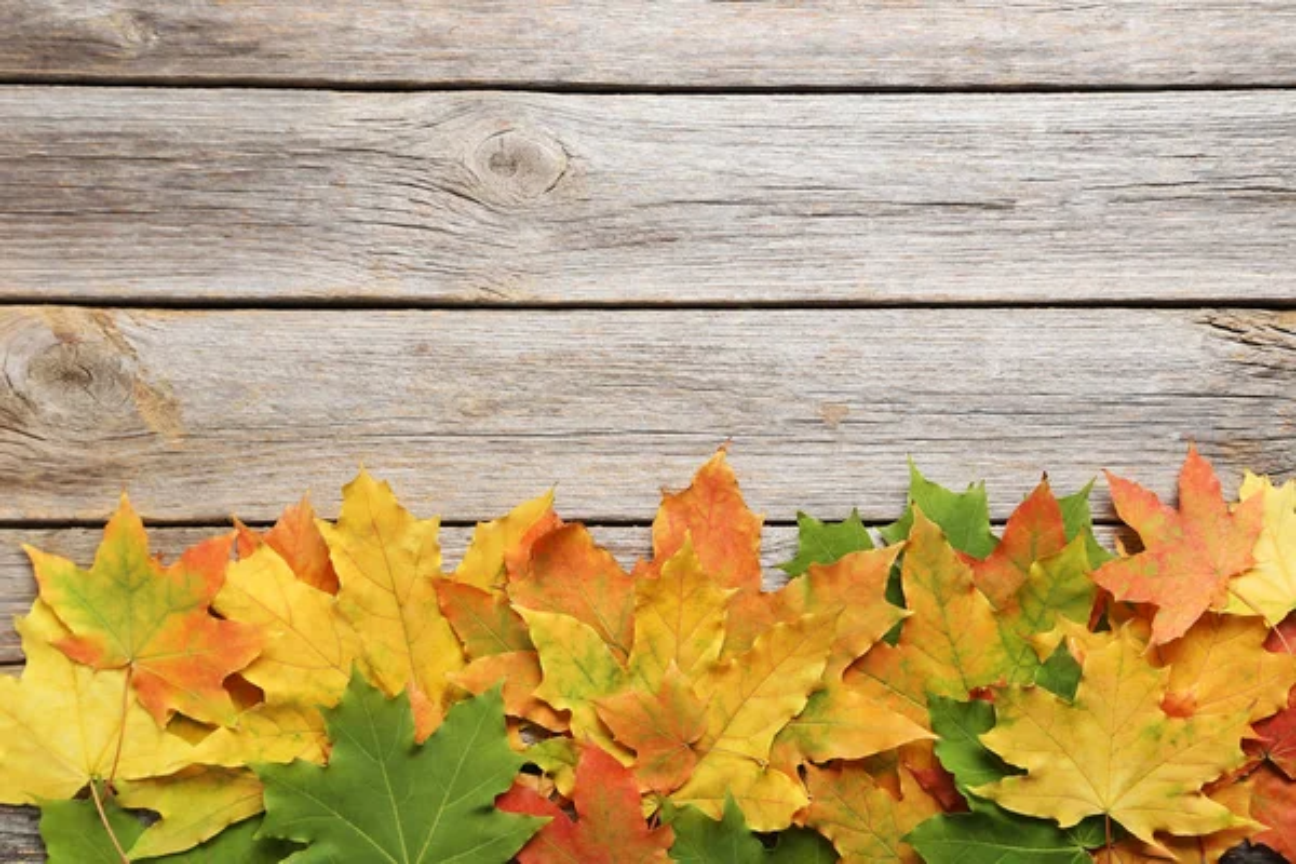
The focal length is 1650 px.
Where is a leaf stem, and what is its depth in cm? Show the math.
Pixel: (122, 726)
Edge pixels: (111, 787), (130, 666)
Size in pixels = √((130 − 111)² + (787 − 666)²) = 122 px
Real size ≈ 5.8 cm
Distance = focal length × real size / size in pixels = 1650 × 5.8 / 122 = 78.4 cm
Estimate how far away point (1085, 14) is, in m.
0.852
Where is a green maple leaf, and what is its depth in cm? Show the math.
Pixel: (947, 515)
Edge pixels: (908, 504), (992, 532)
Size in pixels = √((992 − 908)² + (532 − 504)²) = 89 px
Real size ≈ 4.4 cm
Distance = focal length × real size / size in pixels = 1650 × 4.4 / 89 = 81.6 cm
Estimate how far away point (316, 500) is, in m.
0.827
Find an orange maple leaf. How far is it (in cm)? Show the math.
Pixel: (152, 618)
Edge pixels: (24, 547), (234, 709)
Size in pixels = √((234 − 24)² + (709 − 547)²) = 265 px
Real size ≈ 12.6 cm
Distance = focal length × real size / size in pixels = 1650 × 12.6 / 265 = 78.5 cm
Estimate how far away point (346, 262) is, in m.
0.835
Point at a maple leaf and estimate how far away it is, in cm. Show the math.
Pixel: (1113, 748)
Edge pixels: (986, 733), (1236, 765)
Size in pixels = √((1236 − 986)² + (765 − 733)²) = 252 px
Real size ≈ 11.7 cm
Distance = focal length × real size / size in pixels = 1650 × 11.7 / 252 = 76.6 cm
